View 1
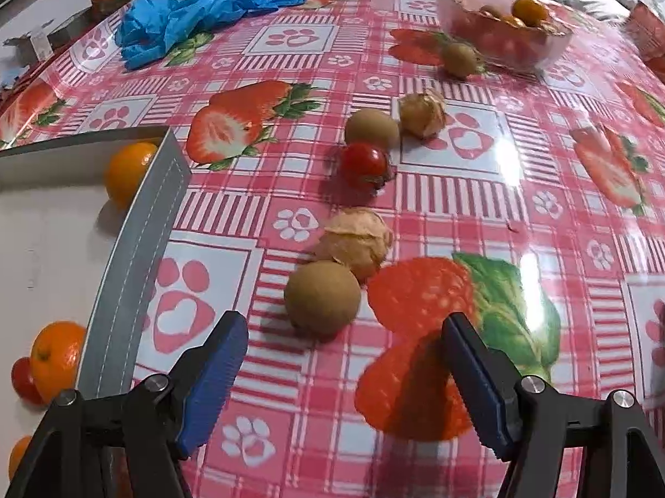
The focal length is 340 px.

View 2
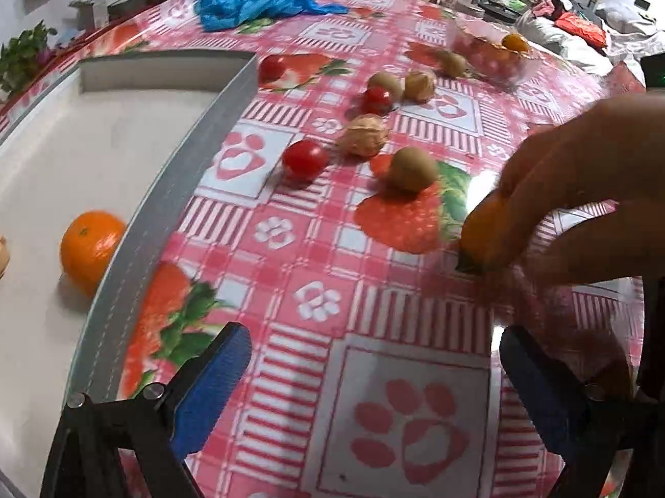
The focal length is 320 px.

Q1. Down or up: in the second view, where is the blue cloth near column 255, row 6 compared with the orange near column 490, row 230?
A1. up

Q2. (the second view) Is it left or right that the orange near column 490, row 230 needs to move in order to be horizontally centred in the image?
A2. left

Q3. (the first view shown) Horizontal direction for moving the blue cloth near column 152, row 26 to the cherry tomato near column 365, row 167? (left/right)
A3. right

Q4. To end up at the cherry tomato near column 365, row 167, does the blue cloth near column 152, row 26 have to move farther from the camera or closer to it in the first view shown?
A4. closer

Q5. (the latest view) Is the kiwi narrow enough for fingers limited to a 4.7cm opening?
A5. yep

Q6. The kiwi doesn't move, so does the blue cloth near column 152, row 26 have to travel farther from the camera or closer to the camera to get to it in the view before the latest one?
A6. closer

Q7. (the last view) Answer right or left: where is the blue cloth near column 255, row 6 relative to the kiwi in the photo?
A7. left

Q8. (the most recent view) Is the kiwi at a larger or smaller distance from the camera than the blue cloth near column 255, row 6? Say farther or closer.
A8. closer

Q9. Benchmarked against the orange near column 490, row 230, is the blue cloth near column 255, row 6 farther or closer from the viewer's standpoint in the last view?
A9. farther

